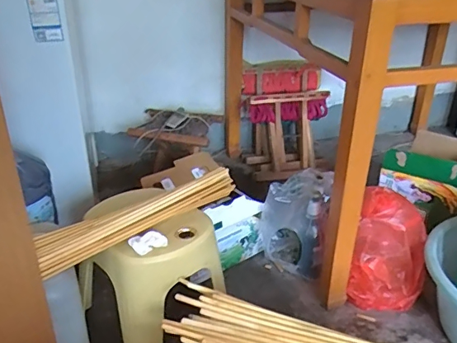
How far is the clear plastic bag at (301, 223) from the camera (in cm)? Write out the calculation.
Edge pixels: (308, 168), (289, 272)
Actual size ≈ 29.4 cm
Size in pixels = sqrt((308 - 289)^2 + (272 - 168)^2) = 106 px
Focal length ≈ 460 px
Depth = focal length * actual size / size in pixels = 460 * 29.4 / 106 = 127.6 cm
